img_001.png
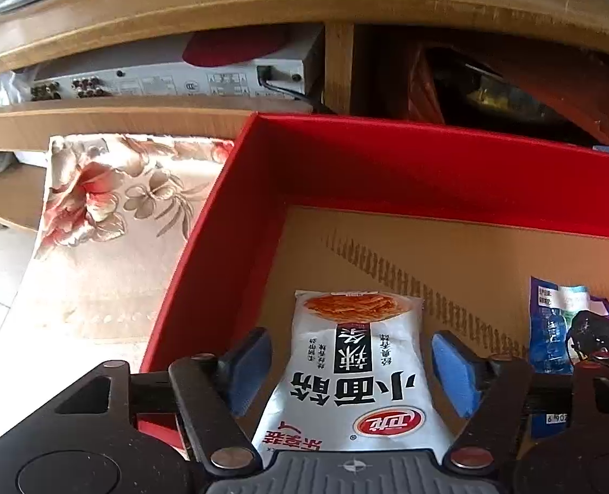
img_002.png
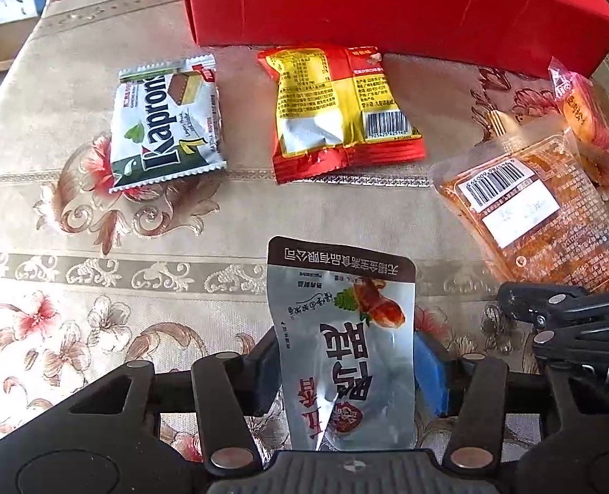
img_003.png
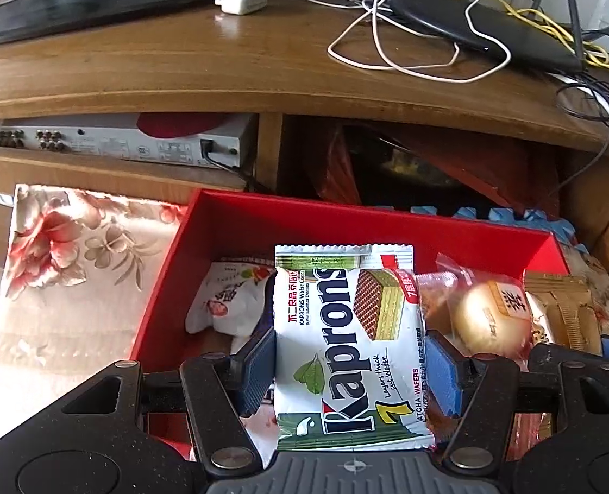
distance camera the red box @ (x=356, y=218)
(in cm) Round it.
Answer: 29 centimeters.
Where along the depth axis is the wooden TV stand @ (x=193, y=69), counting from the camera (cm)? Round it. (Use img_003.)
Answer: 30 centimeters.
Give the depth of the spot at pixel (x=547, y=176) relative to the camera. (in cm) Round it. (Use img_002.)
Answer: 17 centimeters.
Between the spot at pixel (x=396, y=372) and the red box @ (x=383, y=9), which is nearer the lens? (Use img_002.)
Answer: The spot at pixel (x=396, y=372).
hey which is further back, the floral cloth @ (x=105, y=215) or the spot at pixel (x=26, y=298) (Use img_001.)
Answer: The floral cloth @ (x=105, y=215).
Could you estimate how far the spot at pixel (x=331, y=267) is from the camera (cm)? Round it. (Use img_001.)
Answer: 24 centimeters.
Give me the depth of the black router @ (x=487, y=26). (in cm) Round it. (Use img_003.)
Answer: 38 centimeters.
